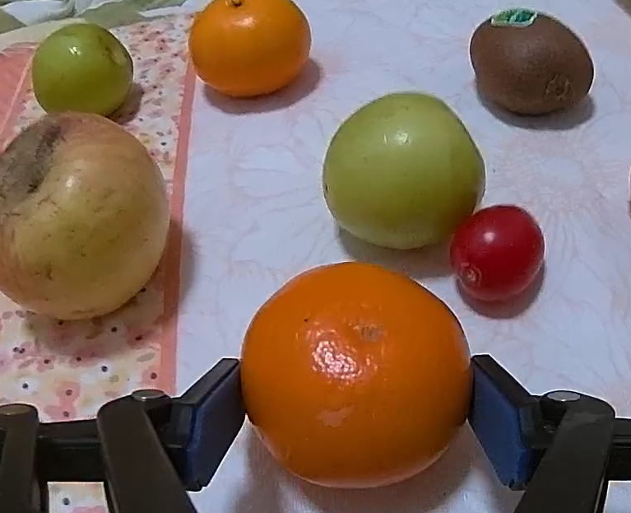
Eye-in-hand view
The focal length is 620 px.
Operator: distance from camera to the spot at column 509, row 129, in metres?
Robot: 0.258 m
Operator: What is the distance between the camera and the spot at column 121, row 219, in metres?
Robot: 0.186 m
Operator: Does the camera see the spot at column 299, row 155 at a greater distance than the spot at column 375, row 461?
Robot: yes
